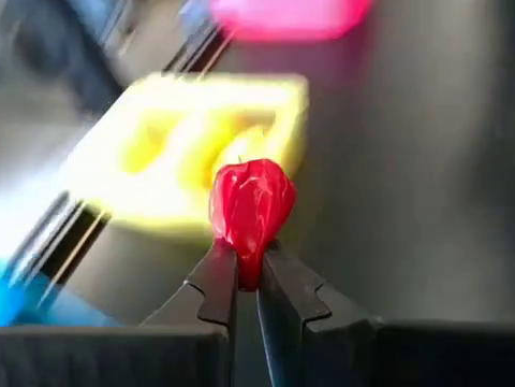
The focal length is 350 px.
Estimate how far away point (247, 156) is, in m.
0.269
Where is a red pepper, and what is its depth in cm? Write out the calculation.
Location: (253, 191)
Edges: (210, 204), (276, 233)
Span in pixels = √((276 − 210)² + (233 − 204)²) = 72 px
Actual span ≈ 2.1 cm
Distance = focal length × actual span / span in pixels = 350 × 2.1 / 72 = 10.2 cm
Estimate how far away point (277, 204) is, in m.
0.097
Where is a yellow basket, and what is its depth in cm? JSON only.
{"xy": [187, 124], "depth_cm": 32.4}
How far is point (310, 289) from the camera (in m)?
0.072
